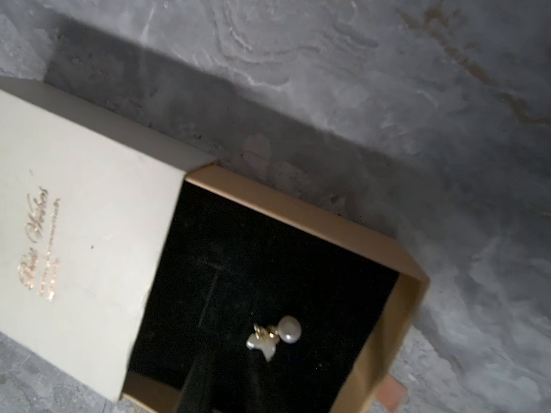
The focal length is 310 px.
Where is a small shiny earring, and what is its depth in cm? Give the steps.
Pixel: (263, 341)
Opposite edges: (254, 349), (295, 318)
Size in the image = √((295 − 254)² + (349 − 318)²) = 51 px
Real size ≈ 1.8 cm
Depth = focal length × real size / size in the image = 310 × 1.8 / 51 = 10.9 cm
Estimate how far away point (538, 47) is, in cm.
9.5
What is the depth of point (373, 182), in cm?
11.4
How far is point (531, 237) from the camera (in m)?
0.10
